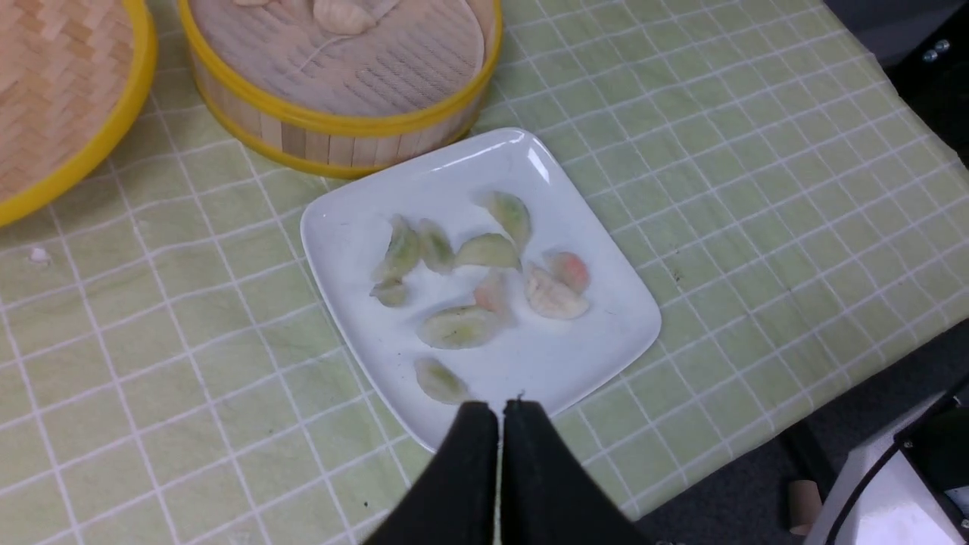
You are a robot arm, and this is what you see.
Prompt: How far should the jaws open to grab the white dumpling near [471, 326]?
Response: 0.031 metres.

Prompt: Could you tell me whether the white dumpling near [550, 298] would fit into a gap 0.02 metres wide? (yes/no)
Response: No.

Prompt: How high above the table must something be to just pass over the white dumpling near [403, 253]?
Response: 0.028 metres.

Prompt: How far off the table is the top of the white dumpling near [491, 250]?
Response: 0.018 metres.

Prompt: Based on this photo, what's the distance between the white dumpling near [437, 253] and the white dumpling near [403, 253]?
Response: 0.030 metres.

